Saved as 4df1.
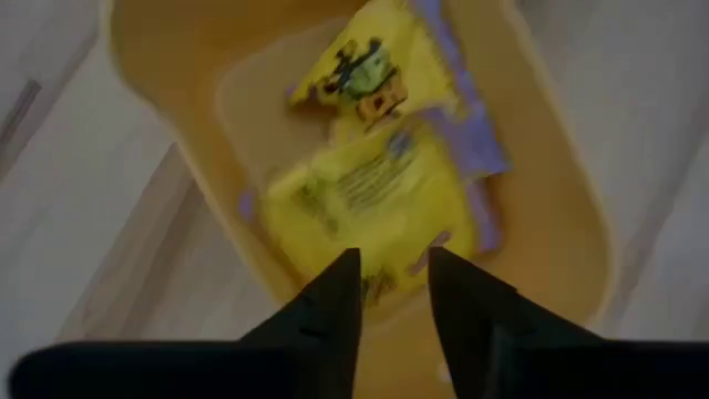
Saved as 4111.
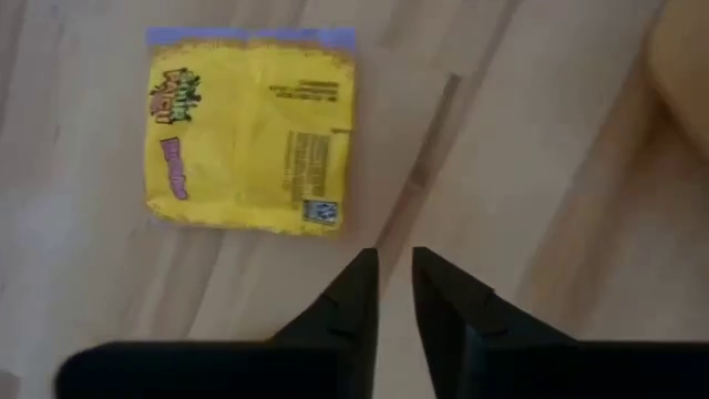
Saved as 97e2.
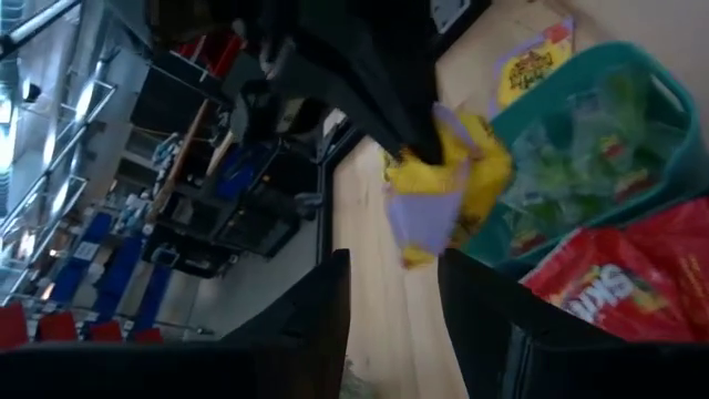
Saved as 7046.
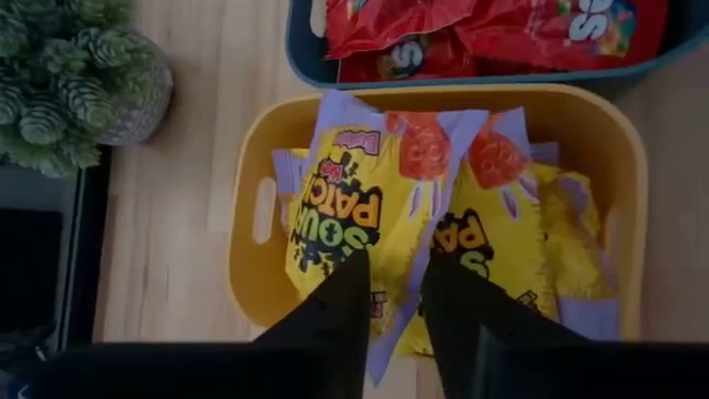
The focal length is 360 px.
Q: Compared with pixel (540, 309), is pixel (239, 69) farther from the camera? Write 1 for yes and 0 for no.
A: 1
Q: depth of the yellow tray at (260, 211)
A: Depth: 18.2 cm.
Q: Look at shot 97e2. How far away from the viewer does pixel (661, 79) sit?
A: Estimated at 18.5 cm.
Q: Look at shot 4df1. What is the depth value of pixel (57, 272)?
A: The depth is 13.3 cm.
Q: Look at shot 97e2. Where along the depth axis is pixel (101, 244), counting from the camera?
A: Around 295.8 cm.
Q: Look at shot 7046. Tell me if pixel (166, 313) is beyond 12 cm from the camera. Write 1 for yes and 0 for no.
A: 1
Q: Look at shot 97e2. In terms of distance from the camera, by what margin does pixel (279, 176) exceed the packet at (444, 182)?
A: It's 232.6 cm farther away.
